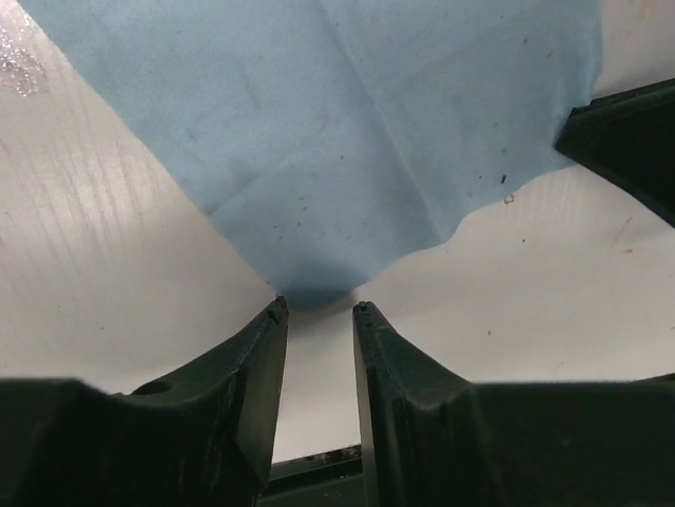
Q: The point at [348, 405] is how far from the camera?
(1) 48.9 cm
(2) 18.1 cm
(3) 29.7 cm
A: 2
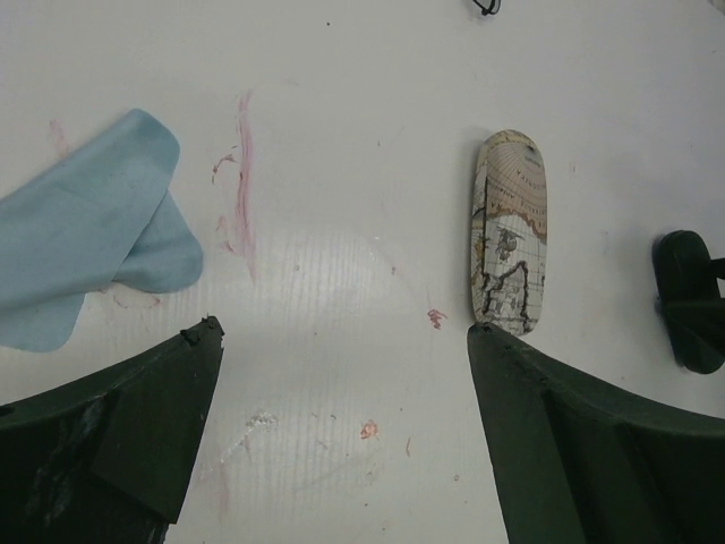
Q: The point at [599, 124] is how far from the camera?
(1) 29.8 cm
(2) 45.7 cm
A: 2
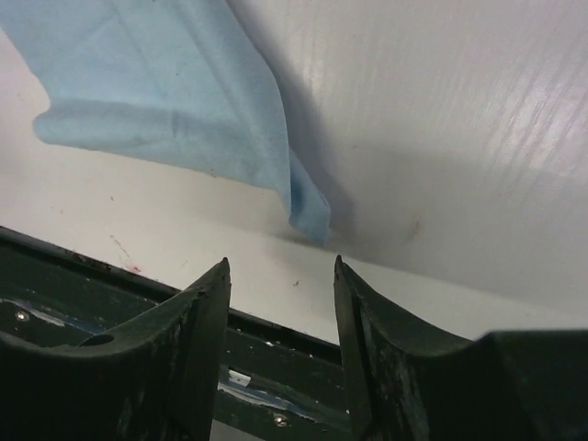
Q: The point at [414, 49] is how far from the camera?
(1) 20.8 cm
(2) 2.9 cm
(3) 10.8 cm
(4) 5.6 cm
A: 3
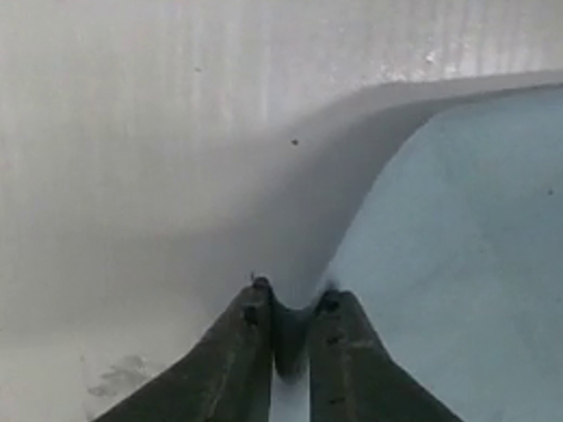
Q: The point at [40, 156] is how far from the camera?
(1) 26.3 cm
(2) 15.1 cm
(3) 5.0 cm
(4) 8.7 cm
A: 2
